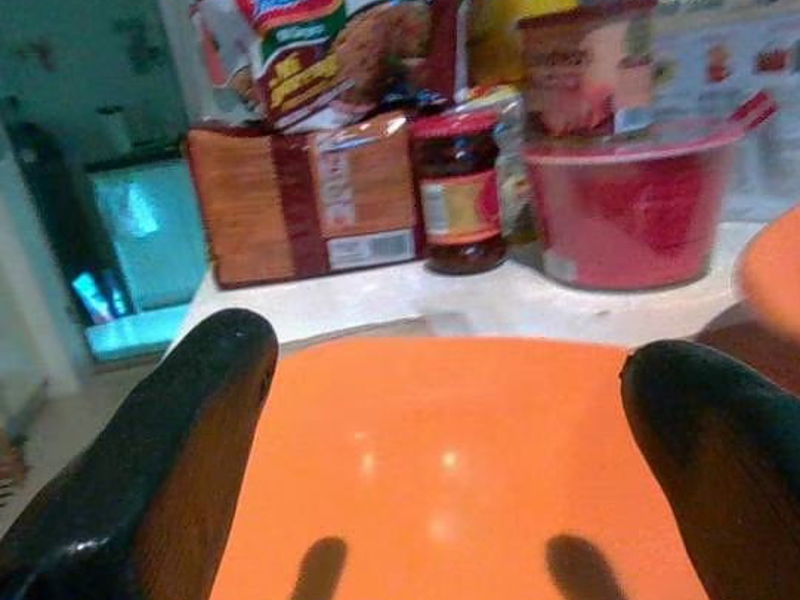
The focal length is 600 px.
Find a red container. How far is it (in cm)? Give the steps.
Pixel: (630, 210)
Edges: (541, 223), (722, 197)
Size in the image = sqrt((722 - 541)^2 + (223 - 197)^2) = 183 px
Actual size ≈ 10.3 cm
Distance = focal length * actual size / size in the image = 600 * 10.3 / 183 = 33.8 cm
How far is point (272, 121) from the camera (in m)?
0.427
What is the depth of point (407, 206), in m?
0.451
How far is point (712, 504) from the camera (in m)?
0.079
